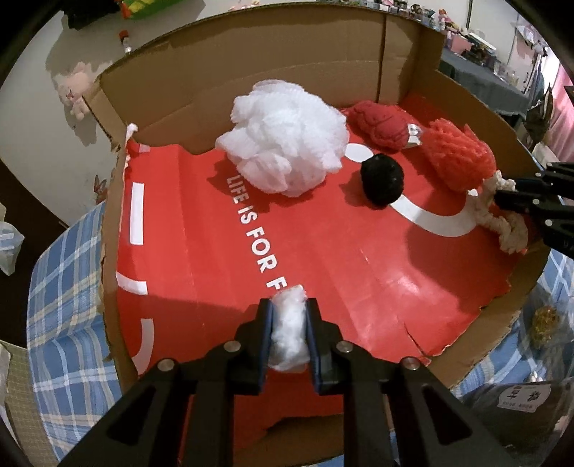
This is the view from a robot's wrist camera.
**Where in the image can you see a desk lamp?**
not in view

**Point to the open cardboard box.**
(251,72)

